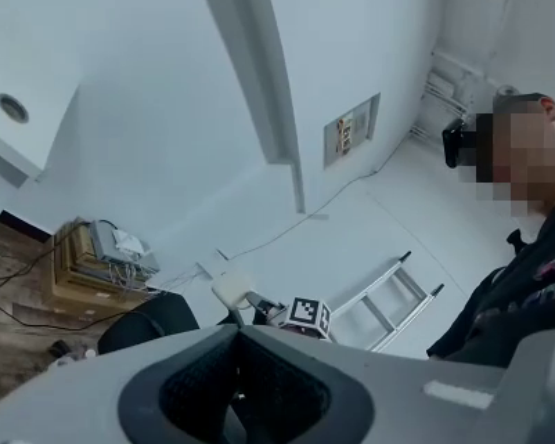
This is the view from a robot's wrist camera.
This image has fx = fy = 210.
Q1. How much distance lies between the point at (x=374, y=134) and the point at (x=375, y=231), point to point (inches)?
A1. 31.8

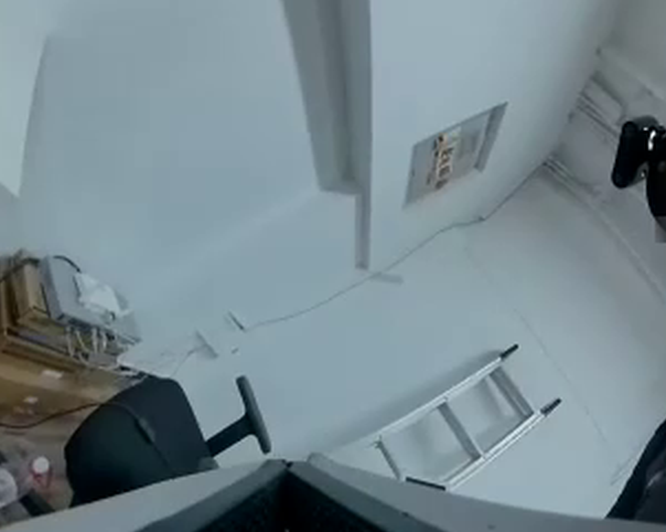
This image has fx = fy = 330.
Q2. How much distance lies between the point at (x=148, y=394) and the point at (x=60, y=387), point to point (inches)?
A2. 19.7

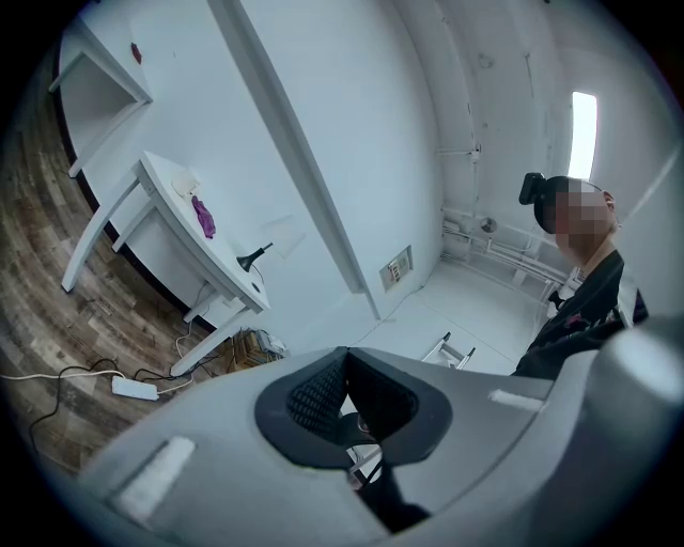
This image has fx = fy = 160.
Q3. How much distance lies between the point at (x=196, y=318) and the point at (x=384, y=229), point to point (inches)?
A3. 72.0

